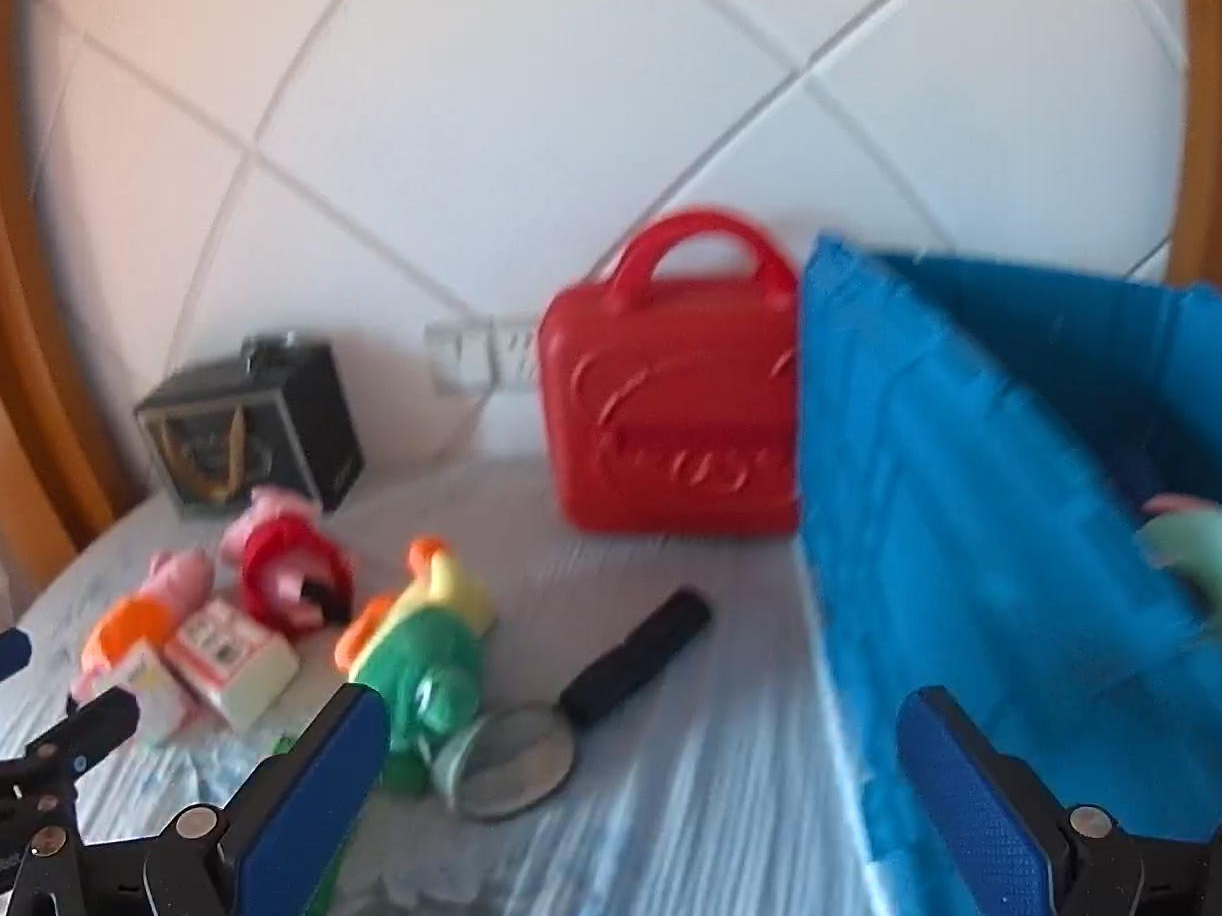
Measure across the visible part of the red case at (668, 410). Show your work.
Real span ≈ 27.0 cm
Edges: (668, 217), (668, 531)
Span in pixels = 531 - 217 = 314 px
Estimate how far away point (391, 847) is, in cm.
34.7
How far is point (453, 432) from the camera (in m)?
0.696
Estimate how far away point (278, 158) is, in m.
0.495
